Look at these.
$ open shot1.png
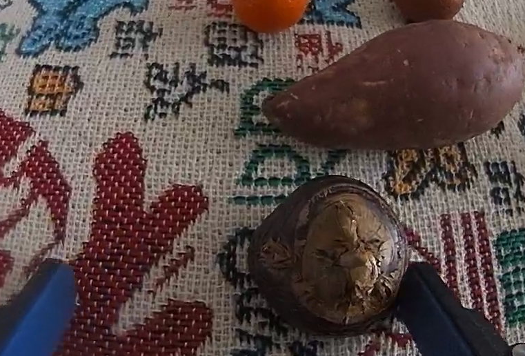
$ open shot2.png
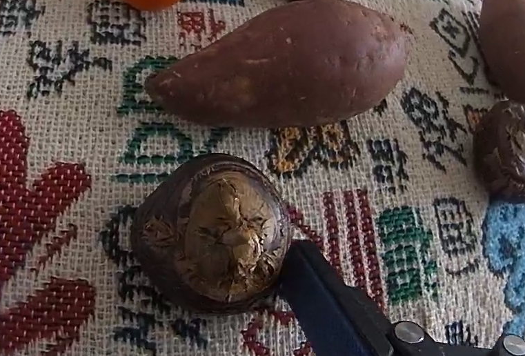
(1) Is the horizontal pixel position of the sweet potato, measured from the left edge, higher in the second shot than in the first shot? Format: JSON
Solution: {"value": "no"}
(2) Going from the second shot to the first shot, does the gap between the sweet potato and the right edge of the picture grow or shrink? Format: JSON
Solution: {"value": "shrink"}
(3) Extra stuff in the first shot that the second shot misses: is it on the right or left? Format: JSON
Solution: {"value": "left"}
